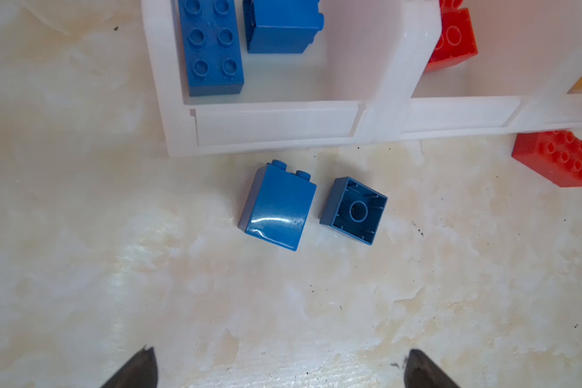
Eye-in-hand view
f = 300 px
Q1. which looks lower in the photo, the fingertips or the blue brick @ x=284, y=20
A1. The fingertips.

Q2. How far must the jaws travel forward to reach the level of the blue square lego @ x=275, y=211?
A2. Roughly 3.2 in.

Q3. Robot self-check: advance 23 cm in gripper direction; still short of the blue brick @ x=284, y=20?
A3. Nope.

